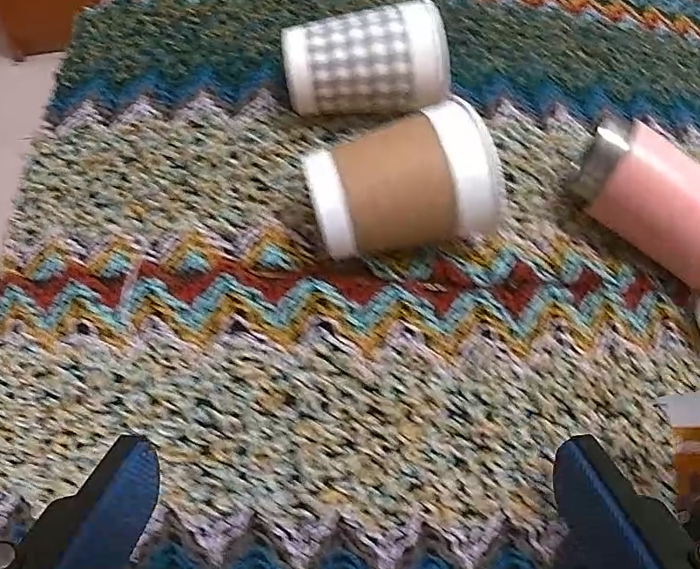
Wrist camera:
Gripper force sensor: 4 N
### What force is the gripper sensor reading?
4 N

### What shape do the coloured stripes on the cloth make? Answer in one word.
Zigzag

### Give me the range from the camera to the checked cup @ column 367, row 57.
approx. 27.4 cm

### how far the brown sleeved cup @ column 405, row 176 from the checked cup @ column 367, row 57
approx. 8.4 cm

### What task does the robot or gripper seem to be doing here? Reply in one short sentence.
It seems to be getting ready to pick up one of the items lying on the patterned cloth.

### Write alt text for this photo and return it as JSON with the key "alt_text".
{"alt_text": "Two paper-style cups and a pink container lie on a multicoloured zigzag cloth, with two dark gripper fingers at the bottom of the view."}

